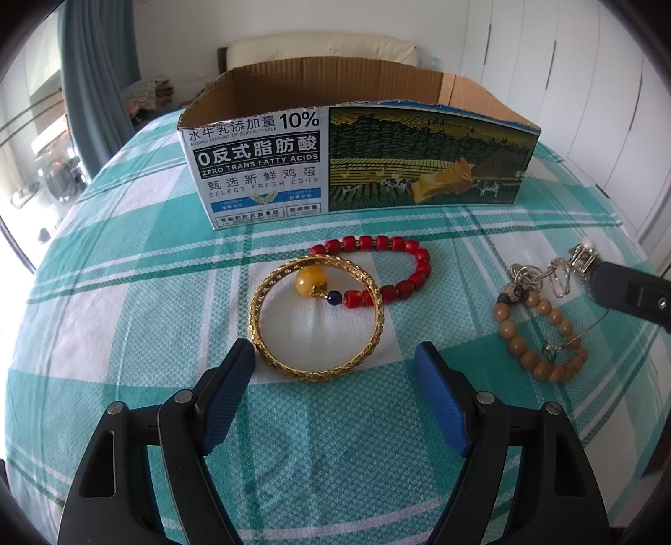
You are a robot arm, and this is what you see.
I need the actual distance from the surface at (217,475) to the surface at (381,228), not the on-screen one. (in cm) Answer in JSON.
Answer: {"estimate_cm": 17.5}
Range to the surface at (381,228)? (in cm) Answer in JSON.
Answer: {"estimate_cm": 17.5}
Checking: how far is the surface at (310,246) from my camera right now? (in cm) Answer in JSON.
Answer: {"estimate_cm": 16.3}
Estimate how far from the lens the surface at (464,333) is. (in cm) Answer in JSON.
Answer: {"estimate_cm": 12.5}
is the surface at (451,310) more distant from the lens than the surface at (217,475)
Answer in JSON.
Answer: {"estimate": true}
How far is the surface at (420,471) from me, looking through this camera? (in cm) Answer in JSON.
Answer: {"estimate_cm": 8.4}
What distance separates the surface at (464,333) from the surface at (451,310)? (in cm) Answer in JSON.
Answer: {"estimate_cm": 1.6}
